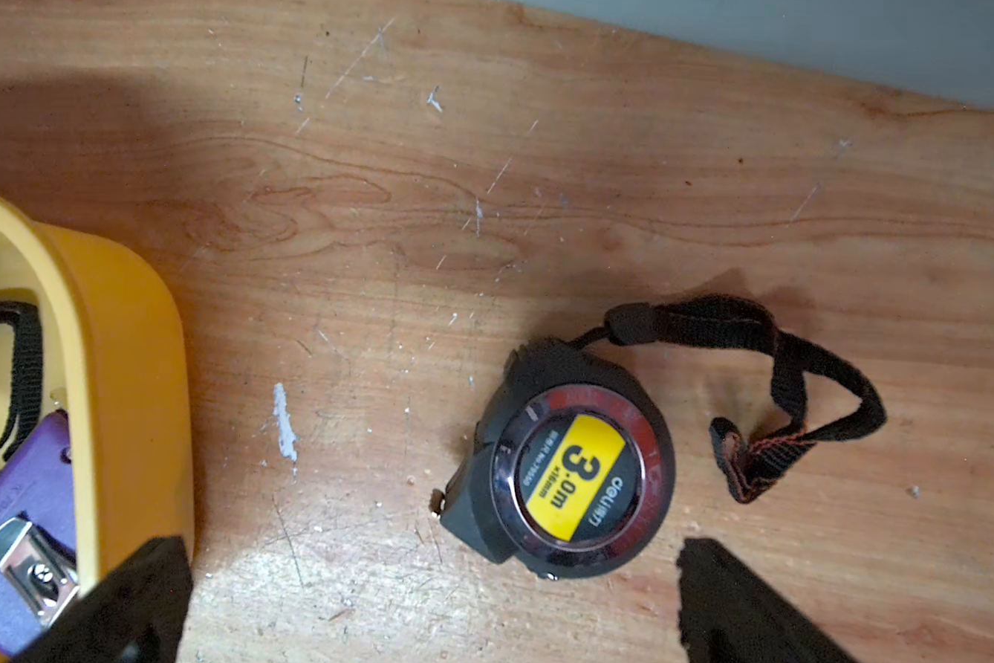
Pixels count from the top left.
whats the distance gripper tips -> the round black tape measure located at (575, 483)
[centimetres] Digits only.
Answer:
6.2
Estimate how much forward motion is left before the fingertips draw even with the yellow storage box located at (122, 345). [centimetres] Digits only.
Answer:
6.3
For alignment with the yellow storage box located at (122, 345), how should the TCP move sideways and vertically in the tool frame, in centimetres?
Answer:
9.7 left, 0.6 up
